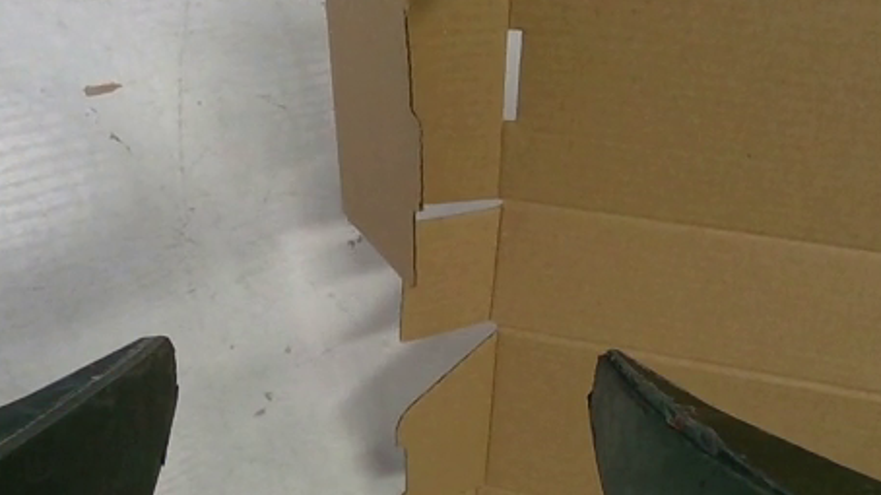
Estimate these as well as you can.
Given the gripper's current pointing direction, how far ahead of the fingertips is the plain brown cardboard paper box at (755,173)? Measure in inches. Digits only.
3.1
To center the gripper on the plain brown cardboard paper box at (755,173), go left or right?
right
